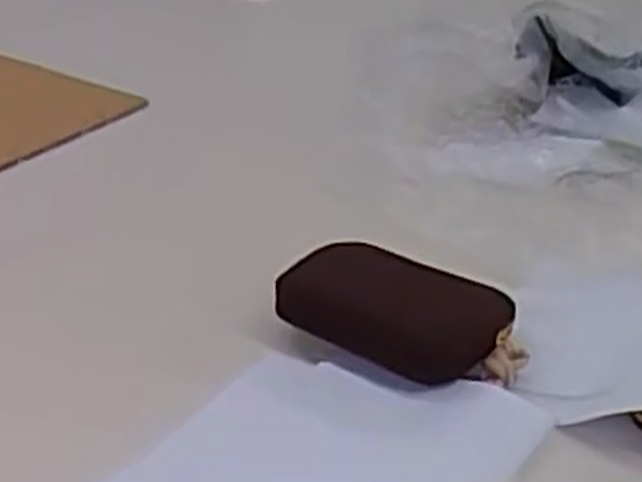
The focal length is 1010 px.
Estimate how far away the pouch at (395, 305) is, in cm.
53.3
